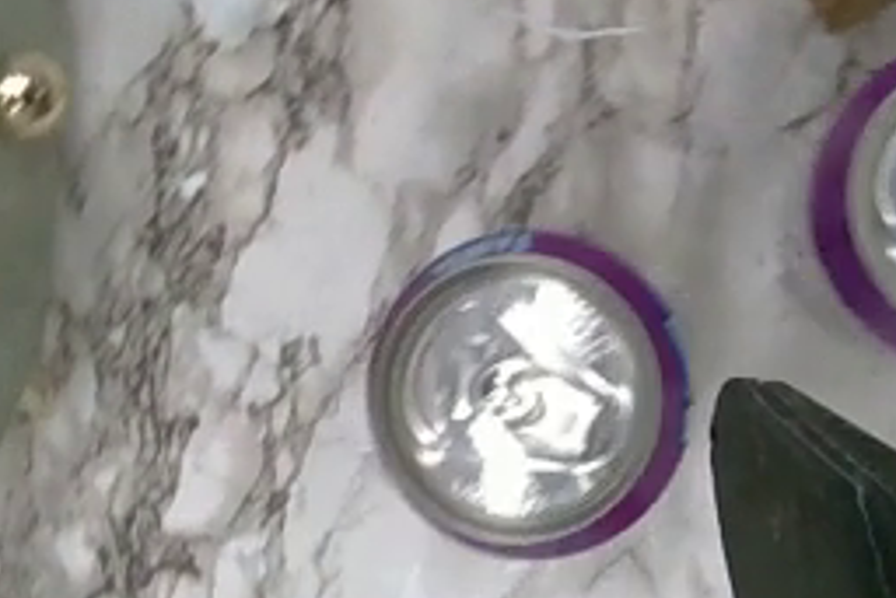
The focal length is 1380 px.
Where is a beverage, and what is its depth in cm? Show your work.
Location: (526, 382)
Endpoints: (528, 232), (528, 554)
Span in the image = 554 - 232 = 322 px
Actual span ~ 6.1 cm
Depth = focal length * actual span / span in the image = 1380 * 6.1 / 322 = 26.1 cm
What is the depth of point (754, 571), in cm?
13.4
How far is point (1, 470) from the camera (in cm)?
40.4
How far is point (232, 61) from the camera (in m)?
0.396
